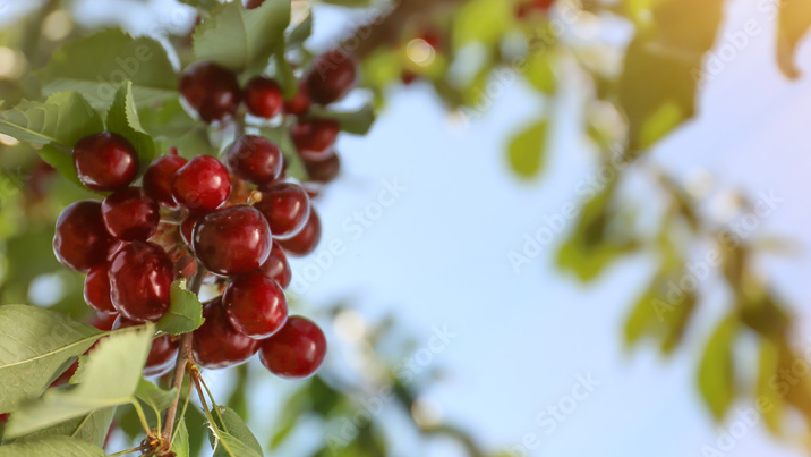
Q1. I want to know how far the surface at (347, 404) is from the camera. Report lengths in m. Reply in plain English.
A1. Around 0.498 m.

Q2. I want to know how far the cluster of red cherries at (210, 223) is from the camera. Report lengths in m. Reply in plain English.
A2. Around 0.263 m.

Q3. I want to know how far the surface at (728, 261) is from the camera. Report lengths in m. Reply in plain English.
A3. Around 0.555 m.

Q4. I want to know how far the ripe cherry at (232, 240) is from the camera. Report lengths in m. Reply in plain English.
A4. Around 0.262 m.

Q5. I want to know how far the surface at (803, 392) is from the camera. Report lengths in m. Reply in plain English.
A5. Around 0.517 m.

